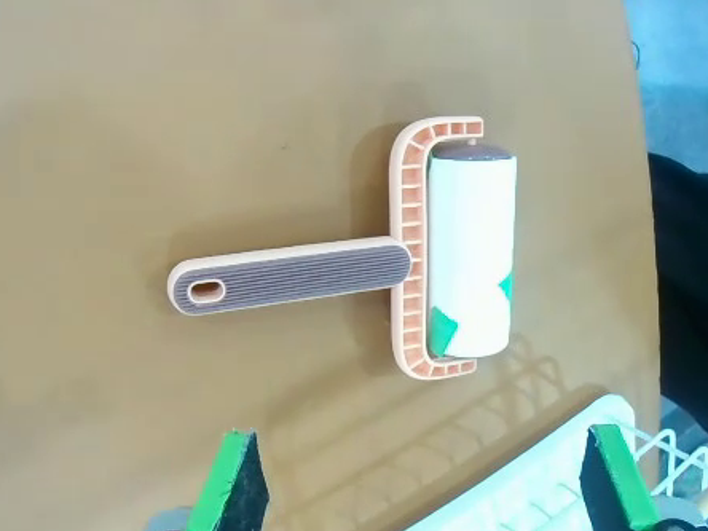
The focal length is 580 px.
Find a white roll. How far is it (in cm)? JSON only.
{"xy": [471, 177], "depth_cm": 25.0}
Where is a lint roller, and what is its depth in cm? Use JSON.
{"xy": [442, 262], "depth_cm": 26.7}
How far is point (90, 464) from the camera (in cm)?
24.0
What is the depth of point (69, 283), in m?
0.217
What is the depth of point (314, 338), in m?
0.285
